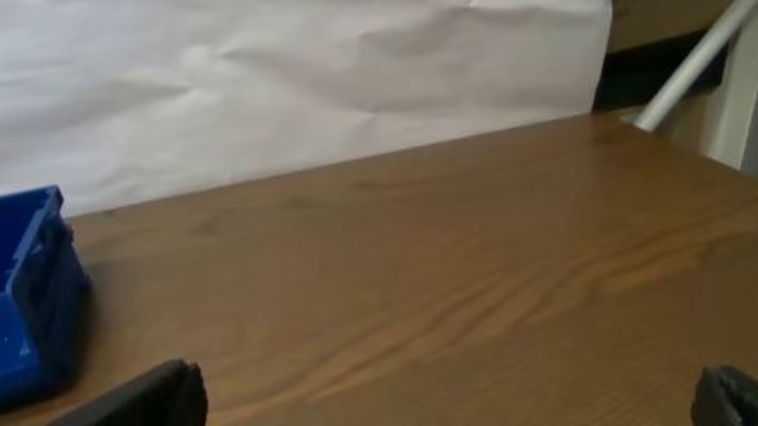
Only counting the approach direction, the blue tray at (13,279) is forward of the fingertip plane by 6 inches.
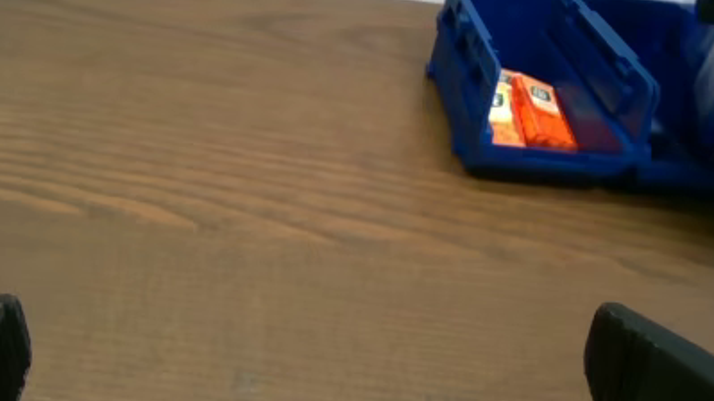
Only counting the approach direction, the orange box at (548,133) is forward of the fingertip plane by 11 inches.
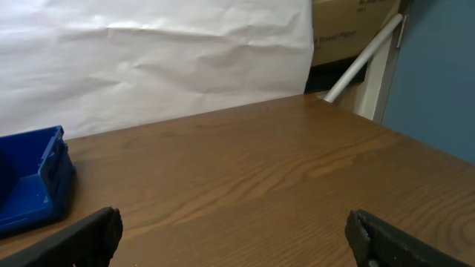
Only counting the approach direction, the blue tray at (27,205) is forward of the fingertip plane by 7 inches.
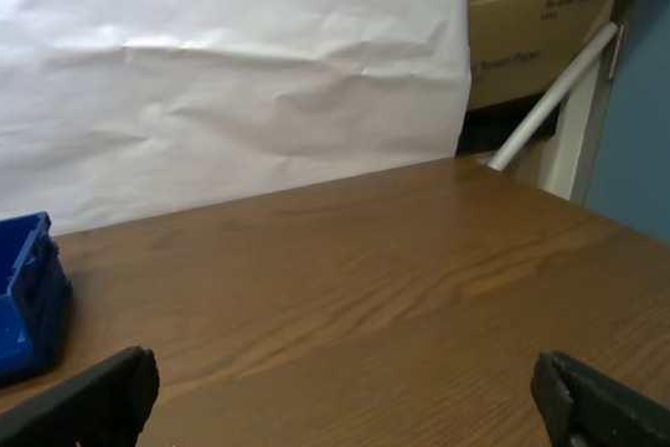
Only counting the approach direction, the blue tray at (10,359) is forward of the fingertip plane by 6 inches.
